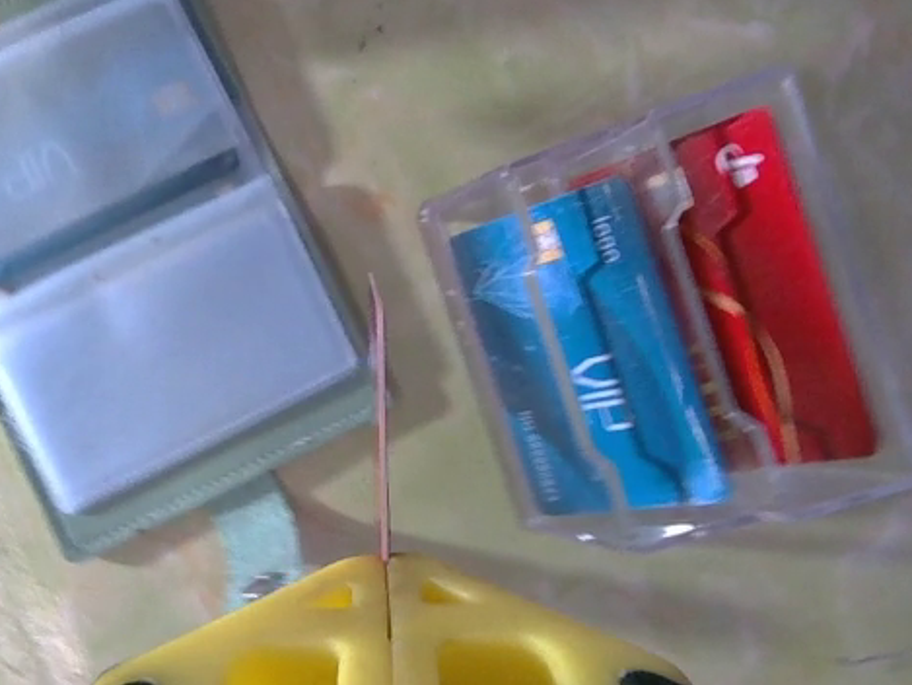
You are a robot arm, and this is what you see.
Should a planner that only sees the left half of the picture be able to grasp the card holder at 127,265?
A) no
B) yes
B
If the card holder at 127,265 were tagged 'small' and the sleeved blue credit card at 597,281 tagged 'large', would the tags be wrong?
A) no
B) yes
B
True or false: the sleeved blue credit card at 597,281 is not larger than the card holder at 127,265 in real life?
A) false
B) true
B
